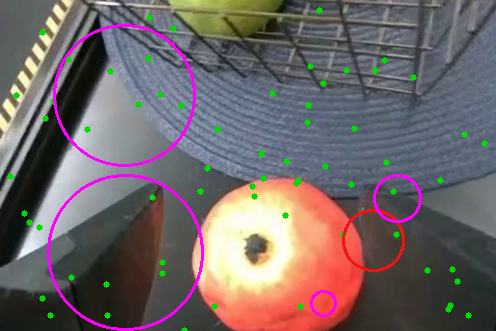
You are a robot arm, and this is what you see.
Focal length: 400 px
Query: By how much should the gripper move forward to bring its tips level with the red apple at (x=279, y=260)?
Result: 3.3 cm
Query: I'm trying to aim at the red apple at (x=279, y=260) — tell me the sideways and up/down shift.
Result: 1.0 cm right and 4.6 cm down
